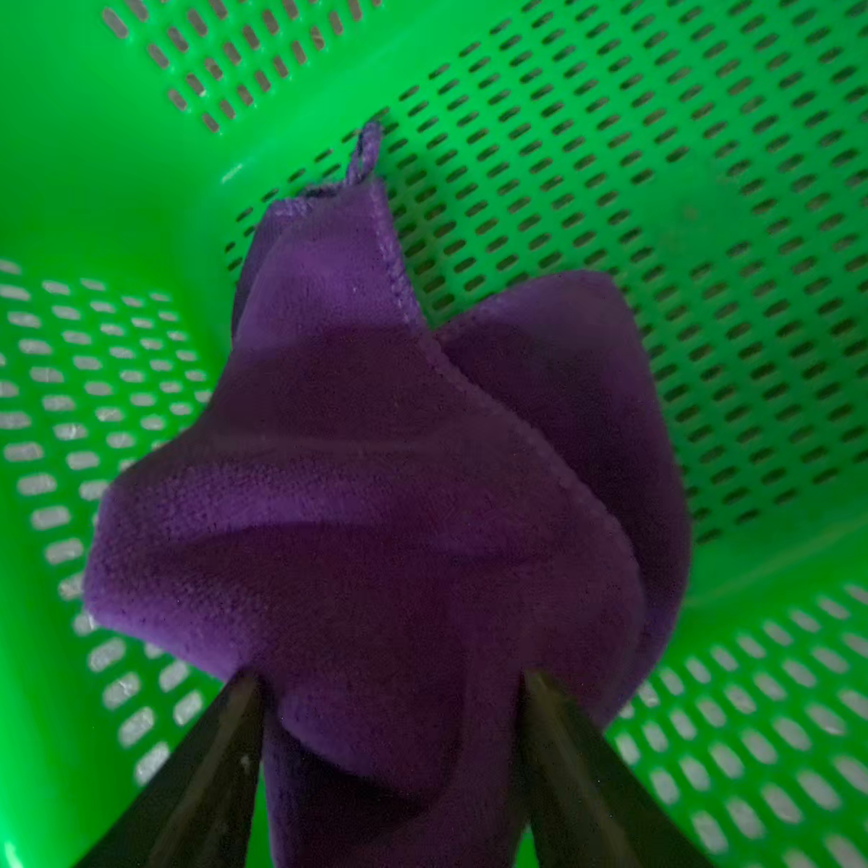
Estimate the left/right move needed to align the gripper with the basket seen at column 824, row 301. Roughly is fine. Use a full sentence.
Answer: The side-to-side move that centers the gripper on the basket seen at column 824, row 301 is 13 cm right.
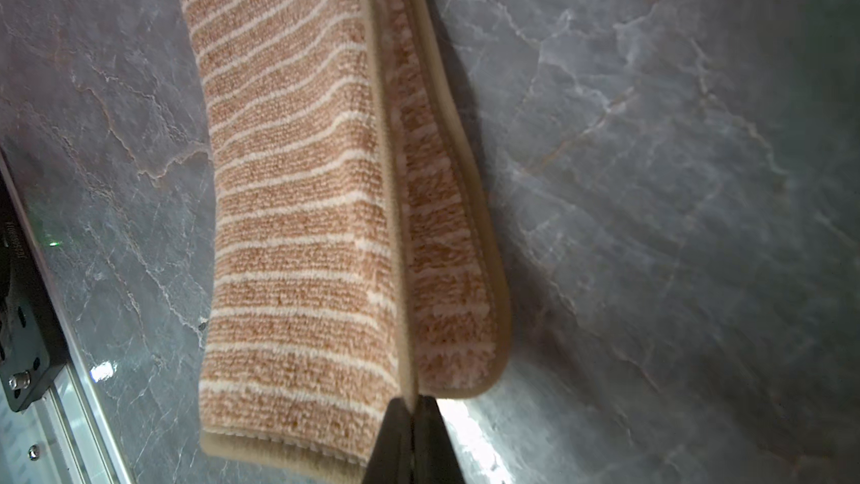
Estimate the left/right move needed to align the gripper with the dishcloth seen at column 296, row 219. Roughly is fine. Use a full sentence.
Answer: The side-to-side move that centers the gripper on the dishcloth seen at column 296, row 219 is 5 cm left.
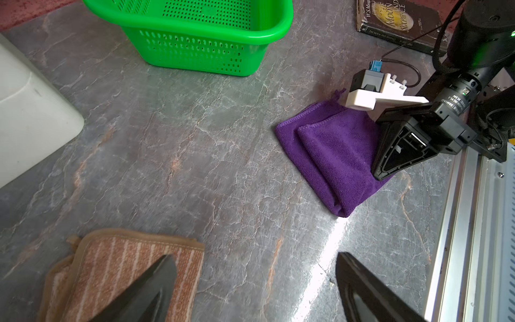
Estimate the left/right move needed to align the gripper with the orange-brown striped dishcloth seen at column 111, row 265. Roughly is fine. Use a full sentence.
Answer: The side-to-side move that centers the gripper on the orange-brown striped dishcloth seen at column 111, row 265 is 14 cm left.
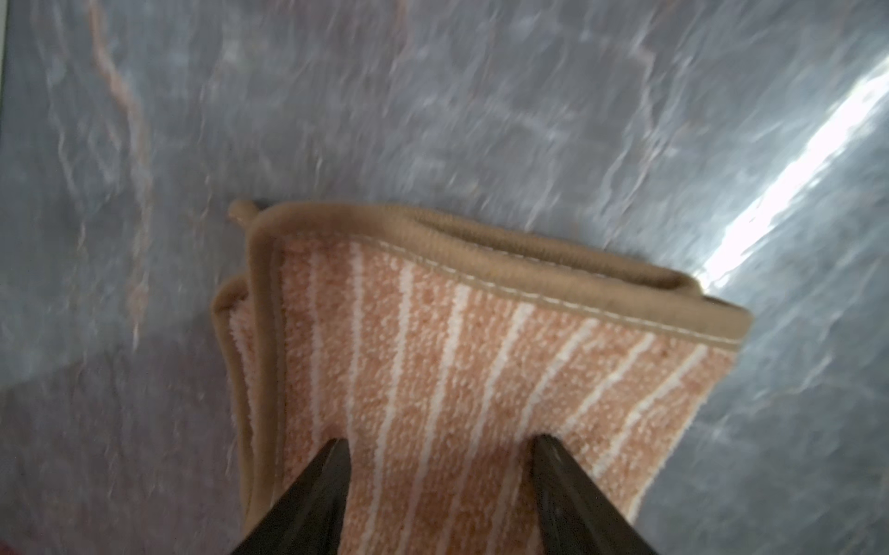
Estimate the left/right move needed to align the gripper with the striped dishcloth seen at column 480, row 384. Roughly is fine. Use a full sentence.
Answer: The side-to-side move that centers the gripper on the striped dishcloth seen at column 480, row 384 is 1 cm right.
